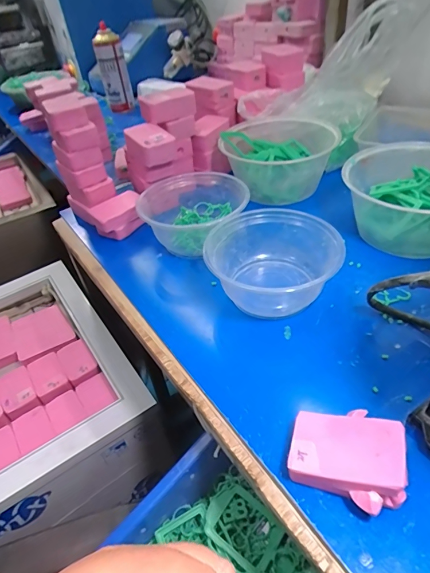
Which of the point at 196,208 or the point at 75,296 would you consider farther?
the point at 75,296

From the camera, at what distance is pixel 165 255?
0.486 m

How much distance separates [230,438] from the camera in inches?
11.90

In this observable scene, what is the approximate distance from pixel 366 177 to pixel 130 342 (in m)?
0.836

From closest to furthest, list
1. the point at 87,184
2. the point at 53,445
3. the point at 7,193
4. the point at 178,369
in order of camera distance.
the point at 178,369
the point at 53,445
the point at 87,184
the point at 7,193

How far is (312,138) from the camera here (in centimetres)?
59.1

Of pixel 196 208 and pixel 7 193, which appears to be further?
pixel 7 193

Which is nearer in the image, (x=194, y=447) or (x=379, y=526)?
(x=379, y=526)

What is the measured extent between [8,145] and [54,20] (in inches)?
15.23

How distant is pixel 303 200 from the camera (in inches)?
21.78

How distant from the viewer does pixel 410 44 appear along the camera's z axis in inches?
28.23

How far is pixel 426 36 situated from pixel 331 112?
1.046 feet

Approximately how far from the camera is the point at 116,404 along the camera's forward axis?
1.670ft

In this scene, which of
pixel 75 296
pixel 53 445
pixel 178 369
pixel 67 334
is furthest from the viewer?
pixel 75 296

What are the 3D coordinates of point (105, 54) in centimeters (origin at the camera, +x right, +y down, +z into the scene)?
(-25.0, -52.9, 87.6)

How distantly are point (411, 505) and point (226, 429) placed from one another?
5.29 inches

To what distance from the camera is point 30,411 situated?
538 mm

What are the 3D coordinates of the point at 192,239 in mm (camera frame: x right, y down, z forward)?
(-26, -56, 461)

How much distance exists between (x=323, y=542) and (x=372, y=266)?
28.9cm

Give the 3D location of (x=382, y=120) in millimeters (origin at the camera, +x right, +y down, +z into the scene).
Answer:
(265, -264, 610)

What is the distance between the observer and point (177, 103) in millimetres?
525

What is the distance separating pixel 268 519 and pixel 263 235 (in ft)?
0.951

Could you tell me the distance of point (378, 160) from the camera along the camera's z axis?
48.1 centimetres
